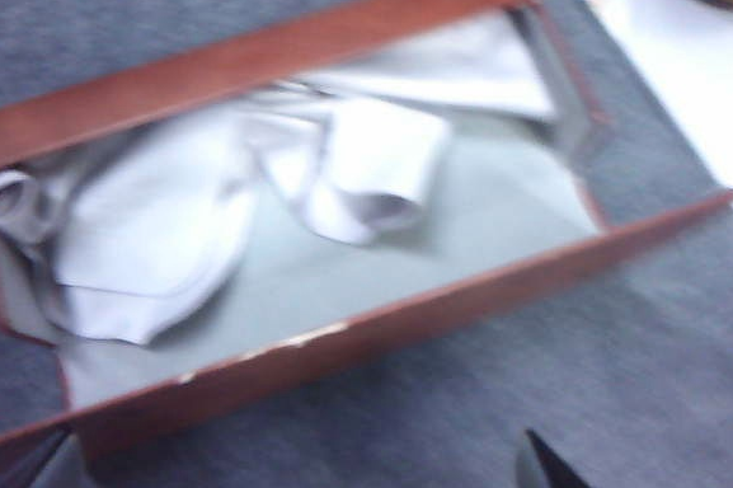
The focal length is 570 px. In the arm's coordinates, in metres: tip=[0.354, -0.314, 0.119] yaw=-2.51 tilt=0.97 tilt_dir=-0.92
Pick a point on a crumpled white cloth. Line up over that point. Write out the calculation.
Crumpled white cloth: at (198, 206)
Going straight down, the gripper lands at: (318, 461)
Error right in the picture ≈ -0.036 m
Error up in the picture ≈ 0.063 m
Picture right, in the arm's axes = (cos(yaw), sin(yaw)) = (cos(-2.51), sin(-2.51)) = (-0.807, -0.590)
Picture up, in the arm's axes = (-sin(yaw), cos(yaw)) = (0.590, -0.807)
Move = error right × picture right + error up × picture up = -0.036 × (-0.807, -0.590) + 0.063 × (0.590, -0.807) = (0.066, -0.030) m
New position = tip + move = (0.354, -0.314) + (0.066, -0.030) = (0.420, -0.344) m
Distance to move = √(0.066² + (-0.030)²) = 0.072 m
Lined up before the move (within 0.02 m)? 0.072 ≥ 0.02, so no
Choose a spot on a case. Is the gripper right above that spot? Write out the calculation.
Case: at (252, 46)
Going straight down, the gripper lands at: (318, 461)
Error right in the picture ≈ -0.020 m
Error up in the picture ≈ 0.099 m
Picture right, in the arm's axes = (cos(yaw), sin(yaw)) = (cos(-2.51), sin(-2.51)) = (-0.807, -0.590)
Picture up, in the arm's axes = (-sin(yaw), cos(yaw)) = (0.590, -0.807)
Move = error right × picture right + error up × picture up = -0.020 × (-0.807, -0.590) + 0.099 × (0.590, -0.807) = (0.075, -0.068) m
New position = tip + move = (0.354, -0.314) + (0.075, -0.068) = (0.429, -0.382) m
Distance to move = √(0.075² + (-0.068)²) = 0.101 m
Lined up (within 0.02 m)? 0.101 ≥ 0.02, so no
